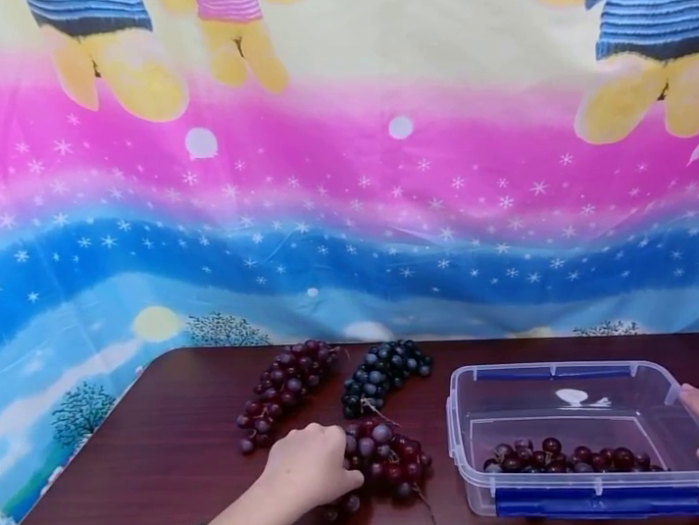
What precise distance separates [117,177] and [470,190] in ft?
1.49

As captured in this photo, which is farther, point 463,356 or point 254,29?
point 463,356

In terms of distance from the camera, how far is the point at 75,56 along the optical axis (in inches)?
20.83

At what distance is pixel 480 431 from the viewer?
0.58 meters

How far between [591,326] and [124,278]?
0.72 m

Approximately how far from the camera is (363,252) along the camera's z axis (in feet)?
2.08

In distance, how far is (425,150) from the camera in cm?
53.4

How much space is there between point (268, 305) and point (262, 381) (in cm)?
13.2

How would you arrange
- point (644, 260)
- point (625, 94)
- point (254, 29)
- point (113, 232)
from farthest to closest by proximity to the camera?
point (113, 232), point (644, 260), point (254, 29), point (625, 94)

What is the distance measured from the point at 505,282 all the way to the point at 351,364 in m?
0.28

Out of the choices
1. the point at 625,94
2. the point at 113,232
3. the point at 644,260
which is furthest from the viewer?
the point at 113,232

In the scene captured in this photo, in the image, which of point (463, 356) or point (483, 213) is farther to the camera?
point (463, 356)

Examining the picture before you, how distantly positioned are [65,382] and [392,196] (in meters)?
0.50

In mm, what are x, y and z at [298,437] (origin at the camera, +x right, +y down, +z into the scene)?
(-48, 187, 441)

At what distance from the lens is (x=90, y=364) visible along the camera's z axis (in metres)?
0.68

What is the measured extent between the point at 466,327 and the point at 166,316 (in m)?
0.49

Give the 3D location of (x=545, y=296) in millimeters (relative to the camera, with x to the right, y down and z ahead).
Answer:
(281, 54, 631)

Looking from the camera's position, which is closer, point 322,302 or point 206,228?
point 206,228

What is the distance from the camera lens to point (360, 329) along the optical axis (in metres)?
0.73

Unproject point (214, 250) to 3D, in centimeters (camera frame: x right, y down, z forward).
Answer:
(-18.2, -1.7, 65.3)

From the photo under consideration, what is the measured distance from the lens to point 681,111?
0.45 metres

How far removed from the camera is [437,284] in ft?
2.09

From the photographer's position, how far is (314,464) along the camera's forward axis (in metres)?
0.41
